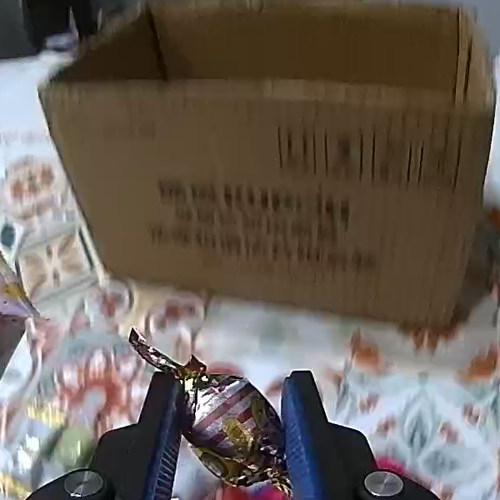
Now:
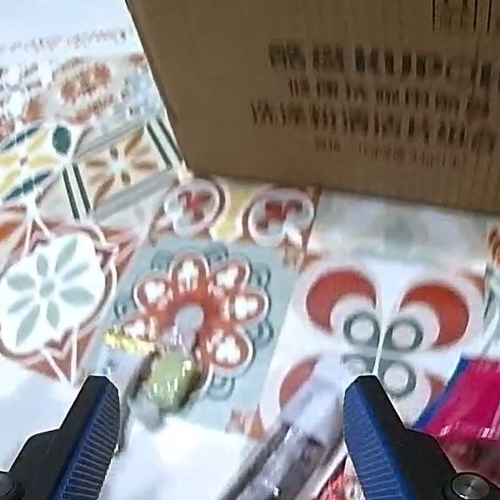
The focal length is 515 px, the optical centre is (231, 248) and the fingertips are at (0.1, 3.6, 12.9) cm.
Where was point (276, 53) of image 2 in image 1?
[164, 188]
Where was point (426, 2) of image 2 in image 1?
[274, 153]
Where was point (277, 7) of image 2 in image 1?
[161, 153]
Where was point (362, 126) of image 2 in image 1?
[236, 247]
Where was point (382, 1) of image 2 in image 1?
[240, 151]
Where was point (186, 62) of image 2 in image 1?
[96, 191]
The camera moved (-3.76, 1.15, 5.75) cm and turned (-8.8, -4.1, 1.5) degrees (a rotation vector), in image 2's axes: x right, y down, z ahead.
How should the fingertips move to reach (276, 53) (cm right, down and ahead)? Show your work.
In image 1: (164, 188)
Lens distortion: large, but it mostly cancels out here
Corrected for the turn = (164, 188) rotated by (8.8, 4.1, -1.5) degrees = (197, 108)
Disparity in x = 197 - 276 = -79 px
Pixels from centre = 197 - 231 = -34 px
Depth = (focal length * move right - pixels from centre * move ahead) / disparity = (515 * (-3.76) - (-34) * 5.75) / (-79) = (-1936.4 - (-195.5)) / (-79) = -1740.9 / (-79) = 22.0 cm
Right of the camera: about 2.0 cm
Down from the camera: about -8.8 cm
From the fingertips = (right, down, depth) - fingertips = (2.0, -8.8, 22.0) - (0.1, 3.6, 12.9) = (1.9, -12.4, 9.1) cm
Between the fingers? no
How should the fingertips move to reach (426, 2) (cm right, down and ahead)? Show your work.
In image 1: (274, 153)
Lens distortion: too large to triangulate
Depth by eye: about 16.6 cm
Right of the camera: about 7.3 cm
Down from the camera: about -9.1 cm
From the fingertips = (right, down, depth) - fingertips = (7.3, -9.1, 16.6) - (0.1, 3.6, 12.9) = (7.2, -12.7, 3.7) cm
Between the fingers? no
